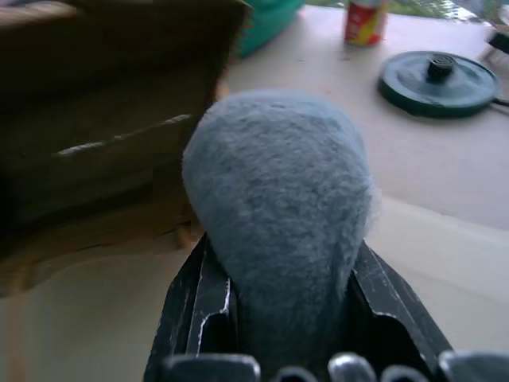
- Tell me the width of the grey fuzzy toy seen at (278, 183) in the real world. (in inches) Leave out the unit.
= 1.3
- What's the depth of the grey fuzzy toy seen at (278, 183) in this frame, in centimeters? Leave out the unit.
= 6.2
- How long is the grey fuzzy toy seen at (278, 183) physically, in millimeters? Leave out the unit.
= 58
